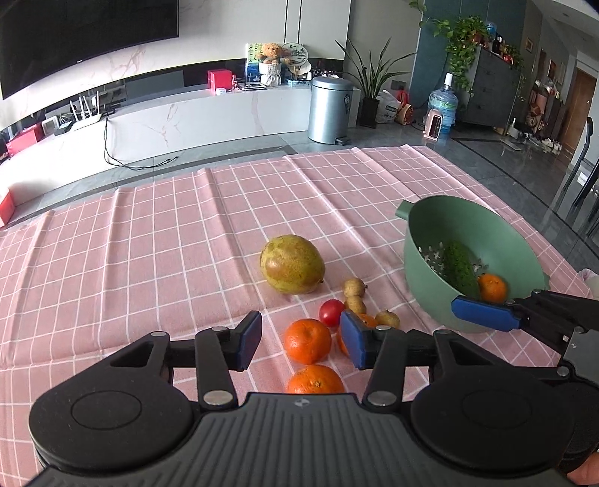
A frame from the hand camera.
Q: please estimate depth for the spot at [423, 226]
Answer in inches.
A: 13.6
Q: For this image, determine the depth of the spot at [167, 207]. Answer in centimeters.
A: 41.1
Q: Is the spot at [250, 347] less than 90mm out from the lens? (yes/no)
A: no
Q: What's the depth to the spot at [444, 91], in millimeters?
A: 1904
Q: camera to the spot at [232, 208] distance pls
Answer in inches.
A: 16.4
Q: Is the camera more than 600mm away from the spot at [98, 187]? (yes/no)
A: yes
